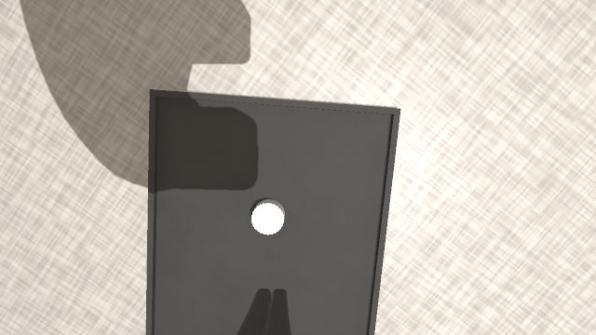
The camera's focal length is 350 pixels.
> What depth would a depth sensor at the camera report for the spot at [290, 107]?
Approximately 13.4 inches
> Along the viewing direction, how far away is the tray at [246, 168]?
Approximately 13.7 inches
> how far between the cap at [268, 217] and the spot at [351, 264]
Approximately 4.0 inches
